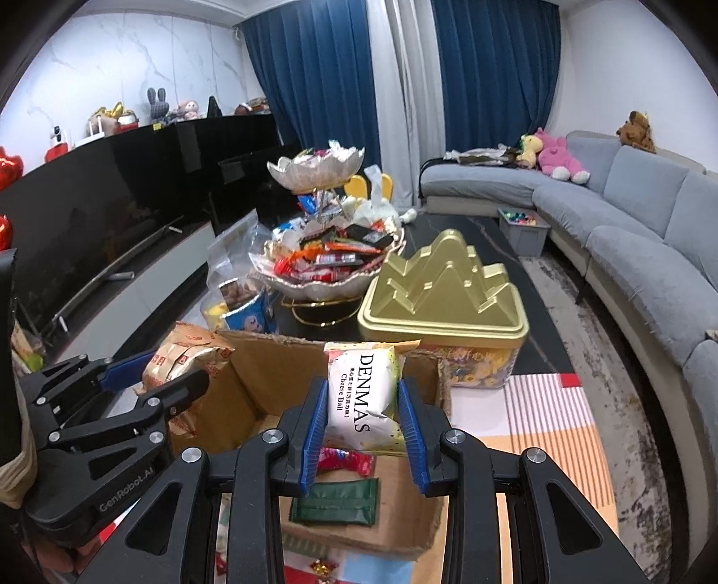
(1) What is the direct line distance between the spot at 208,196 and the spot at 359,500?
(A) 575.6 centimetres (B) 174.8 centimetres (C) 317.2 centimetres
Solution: B
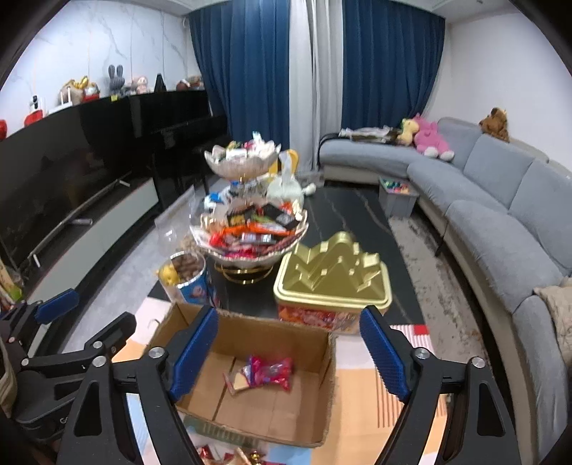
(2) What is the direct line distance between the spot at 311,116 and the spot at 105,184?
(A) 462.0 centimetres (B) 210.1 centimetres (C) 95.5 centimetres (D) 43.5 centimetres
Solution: B
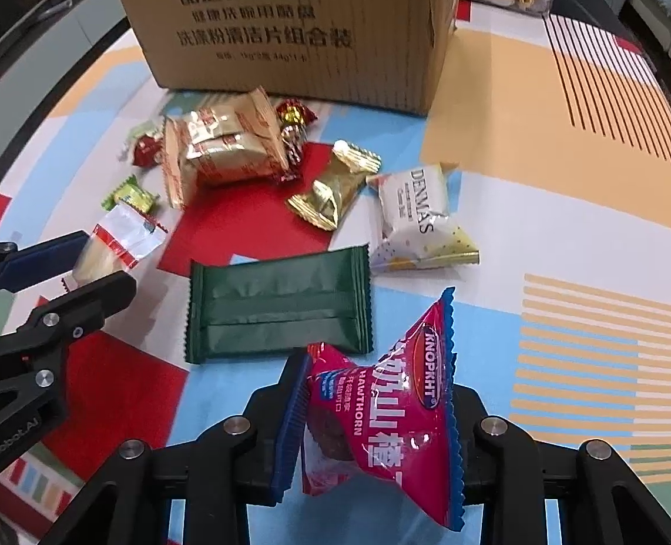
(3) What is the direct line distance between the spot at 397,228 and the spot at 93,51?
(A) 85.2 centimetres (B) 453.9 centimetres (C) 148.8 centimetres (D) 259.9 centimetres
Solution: C
